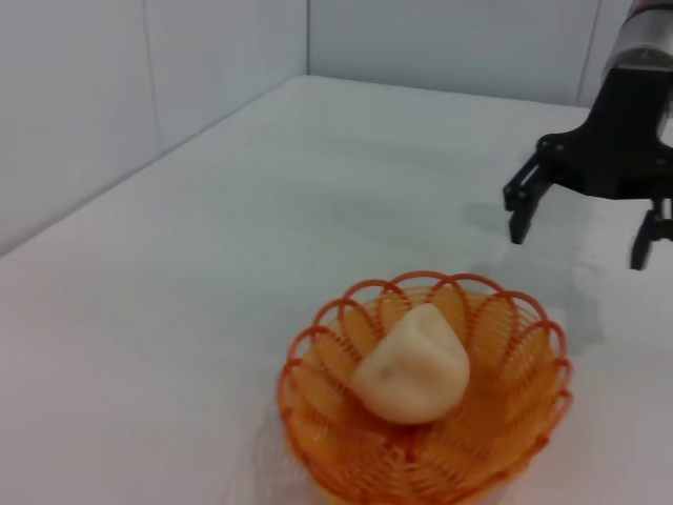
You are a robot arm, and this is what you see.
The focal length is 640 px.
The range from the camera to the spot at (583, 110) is 0.79 m.
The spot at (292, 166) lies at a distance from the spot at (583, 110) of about 0.40 m.
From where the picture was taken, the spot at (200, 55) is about 0.63 m away.
